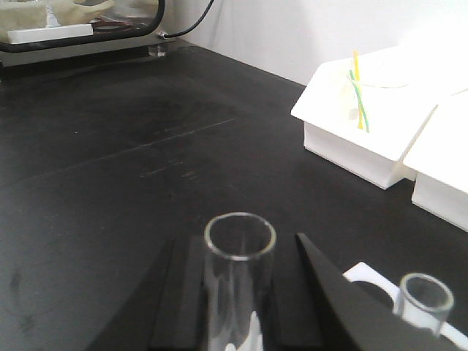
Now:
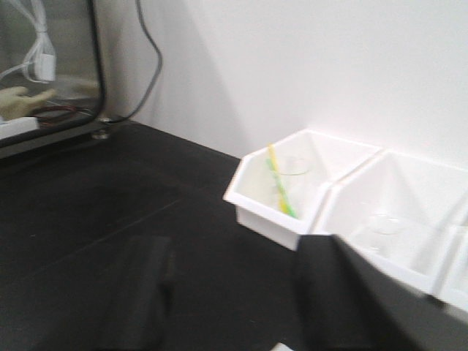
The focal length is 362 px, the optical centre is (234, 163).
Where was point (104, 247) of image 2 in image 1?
[149, 152]
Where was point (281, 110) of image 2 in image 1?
[369, 22]
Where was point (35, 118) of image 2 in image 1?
[91, 25]
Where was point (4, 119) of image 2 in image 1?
[59, 24]
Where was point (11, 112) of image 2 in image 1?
[67, 18]
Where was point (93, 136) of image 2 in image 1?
[149, 52]
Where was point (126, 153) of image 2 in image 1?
[182, 71]
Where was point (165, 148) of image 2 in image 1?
[224, 71]
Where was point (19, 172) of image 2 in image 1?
[71, 77]
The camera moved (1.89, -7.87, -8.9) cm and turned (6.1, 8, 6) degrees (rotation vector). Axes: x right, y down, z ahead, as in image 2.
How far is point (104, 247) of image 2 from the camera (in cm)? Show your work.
Match in image 1: (149, 152)
Lens distortion: small
Corrected for the turn = (149, 152) rotated by (-6.1, -8, -6) degrees = (94, 203)
Parallax in y = 203 - 247 = -44 px
Pixels from centre = 203 - 163 = 40 px
Depth = (focal length * move down - pixels from centre * move ahead) / parallax = (362 * (-7.87) - 40 * (-8.9)) / (-44) = (-2848.94 - (-356)) / (-44) = -2492.94 / (-44) = 56.7 cm
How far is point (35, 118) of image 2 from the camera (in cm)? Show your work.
Match in image 1: (91, 25)
Lens distortion: small
Corrected for the turn = (91, 25) rotated by (-6.1, -8, -6) degrees = (22, 78)
Parallax in y = 78 - 118 = -40 px
Pixels from centre = 78 - 163 = -85 px
Depth = (focal length * move down - pixels from centre * move ahead) / parallax = (362 * (-7.87) - (-85) * (-8.9)) / (-40) = (-2848.94 - 756.5) / (-40) = -3605.44 / (-40) = 90.1 cm
